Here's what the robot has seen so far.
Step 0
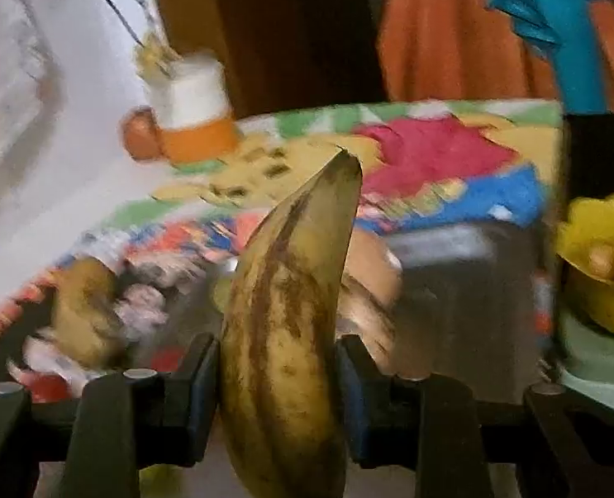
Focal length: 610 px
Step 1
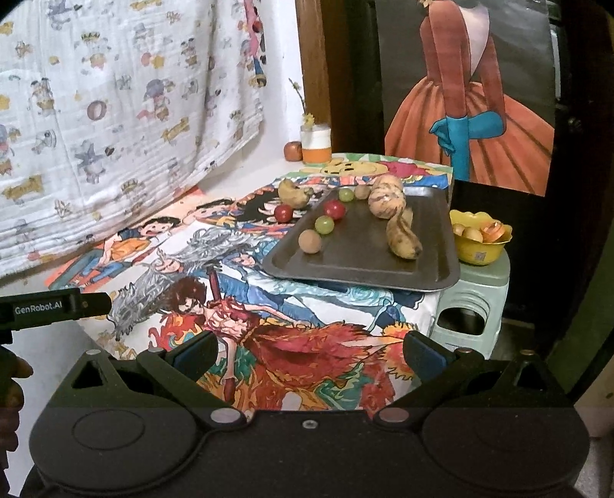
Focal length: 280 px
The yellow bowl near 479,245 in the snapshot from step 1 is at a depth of 664 mm.
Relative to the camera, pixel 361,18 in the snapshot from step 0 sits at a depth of 802 mm.
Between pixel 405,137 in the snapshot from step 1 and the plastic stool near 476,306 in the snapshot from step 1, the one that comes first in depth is the plastic stool near 476,306 in the snapshot from step 1.
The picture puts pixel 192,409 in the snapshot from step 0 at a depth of 102 mm.
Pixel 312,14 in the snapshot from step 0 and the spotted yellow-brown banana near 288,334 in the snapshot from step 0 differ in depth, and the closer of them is the spotted yellow-brown banana near 288,334 in the snapshot from step 0.
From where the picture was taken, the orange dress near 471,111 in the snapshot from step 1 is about 709 mm away.
